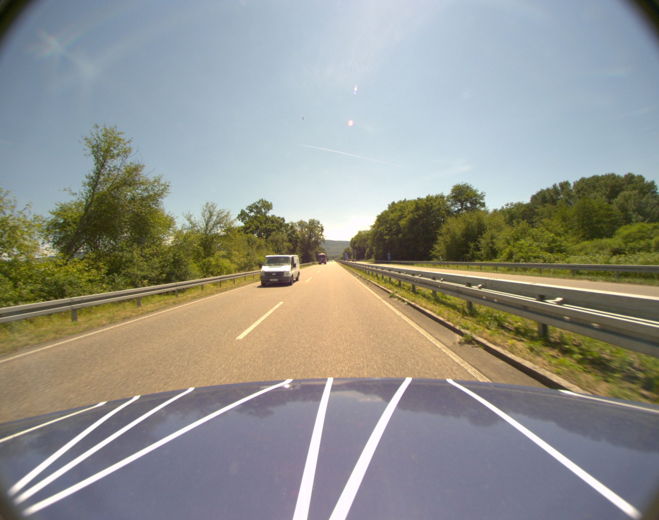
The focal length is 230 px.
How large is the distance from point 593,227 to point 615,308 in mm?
88656

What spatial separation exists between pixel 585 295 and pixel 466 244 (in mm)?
27947

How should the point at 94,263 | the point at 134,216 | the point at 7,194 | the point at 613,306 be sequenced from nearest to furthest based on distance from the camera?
the point at 613,306 < the point at 7,194 < the point at 94,263 < the point at 134,216

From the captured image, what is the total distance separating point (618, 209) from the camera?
78467mm

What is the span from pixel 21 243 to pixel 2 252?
1.73 feet

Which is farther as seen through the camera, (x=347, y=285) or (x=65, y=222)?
(x=65, y=222)

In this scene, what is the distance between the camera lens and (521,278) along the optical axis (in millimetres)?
14276

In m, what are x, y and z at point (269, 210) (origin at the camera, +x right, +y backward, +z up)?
(-18.35, -69.21, 15.50)

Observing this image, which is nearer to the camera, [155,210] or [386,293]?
[386,293]

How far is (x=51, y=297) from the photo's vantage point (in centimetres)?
827

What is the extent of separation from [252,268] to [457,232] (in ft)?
94.5

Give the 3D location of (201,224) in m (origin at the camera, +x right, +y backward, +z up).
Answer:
(-13.47, -24.18, 4.02)

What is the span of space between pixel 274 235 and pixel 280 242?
1.89 metres

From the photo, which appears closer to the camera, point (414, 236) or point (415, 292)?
point (415, 292)

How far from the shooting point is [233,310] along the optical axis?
26.2 feet

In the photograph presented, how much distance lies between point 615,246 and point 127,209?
6873cm

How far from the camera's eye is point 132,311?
8.05 metres

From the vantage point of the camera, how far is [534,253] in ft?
61.7

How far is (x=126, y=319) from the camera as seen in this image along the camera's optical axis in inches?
276

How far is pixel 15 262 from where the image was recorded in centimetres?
839

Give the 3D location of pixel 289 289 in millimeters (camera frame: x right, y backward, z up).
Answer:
(-2359, -13167, -1556)

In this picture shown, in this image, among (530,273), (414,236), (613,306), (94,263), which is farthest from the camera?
(414,236)

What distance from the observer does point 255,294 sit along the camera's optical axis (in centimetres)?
1167
